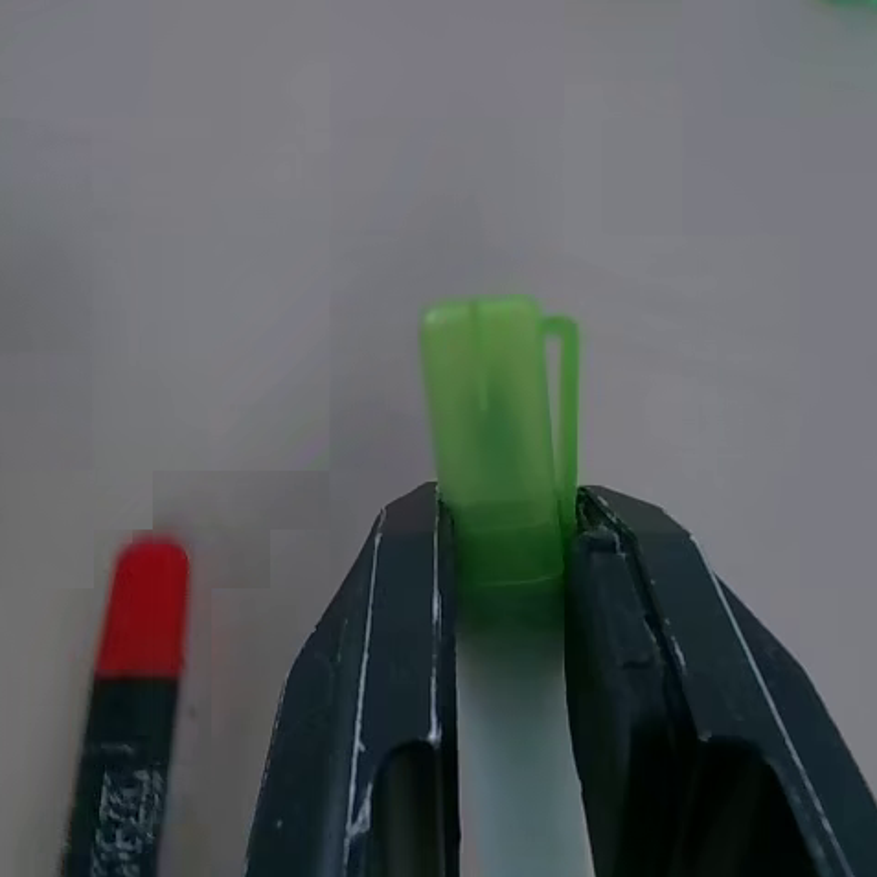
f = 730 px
Question: Tell me how wide the red cap near [142, 644] is. (Unit: centimetres) Tell me briefly.
Answer: Somewhere near 1.6 cm.

Question: Checking: how far is the red marker near [122, 785] from the red cap near [142, 644] (centimetres)? Tell me briefly.
Answer: About 2.7 cm.

Question: The red cap near [142, 644] — how long is it (centimetres)? Tell me briefly.
Answer: Around 2.9 cm long.

